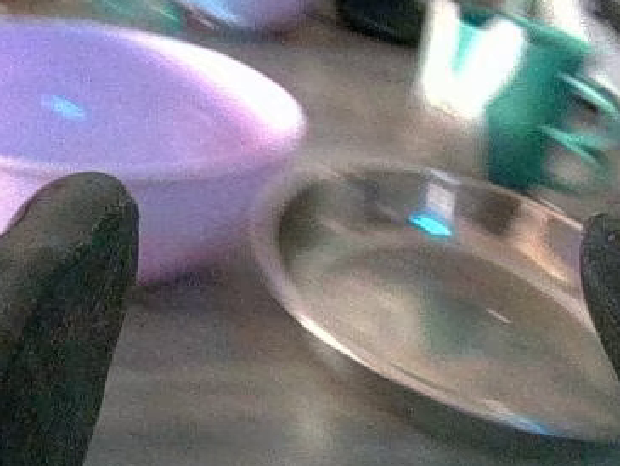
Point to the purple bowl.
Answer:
[73, 136]

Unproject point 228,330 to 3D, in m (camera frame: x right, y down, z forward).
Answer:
(-0.027, 0.032, 0.231)

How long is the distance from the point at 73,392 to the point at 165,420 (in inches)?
4.83

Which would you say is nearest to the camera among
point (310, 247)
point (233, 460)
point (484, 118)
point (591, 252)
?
point (591, 252)

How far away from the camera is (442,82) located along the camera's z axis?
0.338 metres

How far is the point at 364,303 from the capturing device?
254mm

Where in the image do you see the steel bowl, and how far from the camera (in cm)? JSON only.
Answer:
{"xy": [445, 298], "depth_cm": 27.1}

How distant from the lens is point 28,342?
6.5 centimetres

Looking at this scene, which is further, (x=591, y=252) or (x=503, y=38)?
(x=503, y=38)

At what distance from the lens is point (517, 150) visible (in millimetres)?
323

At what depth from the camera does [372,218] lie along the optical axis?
285 mm

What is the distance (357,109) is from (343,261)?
8.61 inches

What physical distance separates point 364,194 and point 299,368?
87 millimetres

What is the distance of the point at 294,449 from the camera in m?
0.195

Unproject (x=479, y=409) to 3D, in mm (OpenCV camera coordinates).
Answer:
(42, 44, 177)

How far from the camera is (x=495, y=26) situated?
312 millimetres

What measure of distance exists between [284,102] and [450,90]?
10.6cm

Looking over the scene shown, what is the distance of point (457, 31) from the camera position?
1.067 feet

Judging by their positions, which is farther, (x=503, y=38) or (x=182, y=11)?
(x=182, y=11)
